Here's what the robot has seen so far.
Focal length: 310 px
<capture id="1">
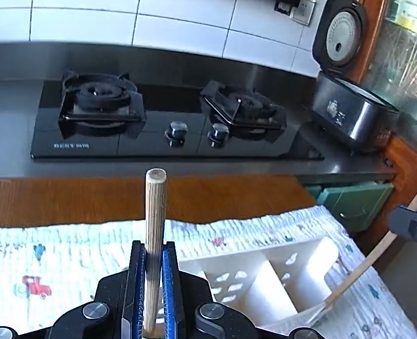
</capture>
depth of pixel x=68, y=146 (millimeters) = 553
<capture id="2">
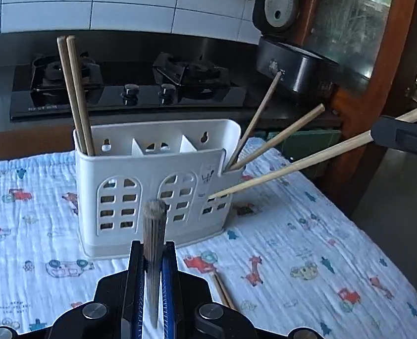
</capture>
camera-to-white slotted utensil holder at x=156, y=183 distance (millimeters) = 298
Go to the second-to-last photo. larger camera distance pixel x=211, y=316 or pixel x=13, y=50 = pixel x=13, y=50
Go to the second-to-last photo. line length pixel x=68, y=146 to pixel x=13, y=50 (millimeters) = 465
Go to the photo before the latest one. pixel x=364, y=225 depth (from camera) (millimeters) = 1011
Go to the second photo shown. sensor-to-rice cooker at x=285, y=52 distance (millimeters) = 1024
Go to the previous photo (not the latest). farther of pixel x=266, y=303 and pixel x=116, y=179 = pixel x=116, y=179
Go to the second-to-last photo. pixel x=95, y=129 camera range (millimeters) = 635
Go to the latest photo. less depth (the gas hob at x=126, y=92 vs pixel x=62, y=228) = pixel x=62, y=228
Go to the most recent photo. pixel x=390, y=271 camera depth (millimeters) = 421
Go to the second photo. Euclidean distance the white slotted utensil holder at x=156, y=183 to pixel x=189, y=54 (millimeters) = 1026
